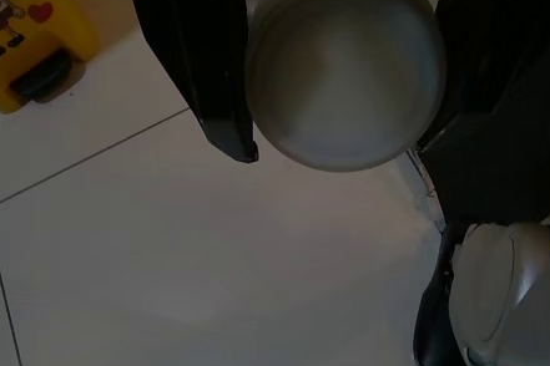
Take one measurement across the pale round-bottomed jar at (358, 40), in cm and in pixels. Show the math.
True size ≈ 3.2 cm
Opposite edges: (249, 42), (442, 39)
Size in the image = √((442 - 249)² + (42 - 39)²) = 193 px
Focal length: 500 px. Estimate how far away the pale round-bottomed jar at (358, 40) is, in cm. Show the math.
Distance = focal length × true size / size in the image = 500 × 3.2 / 193 = 8.3 cm
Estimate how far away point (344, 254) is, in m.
0.600
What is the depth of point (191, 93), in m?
0.080
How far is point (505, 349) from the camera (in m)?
0.238
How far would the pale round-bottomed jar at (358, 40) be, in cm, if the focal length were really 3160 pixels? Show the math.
Distance = focal length × true size / size in the image = 3160 × 3.2 / 193 = 52.4 cm
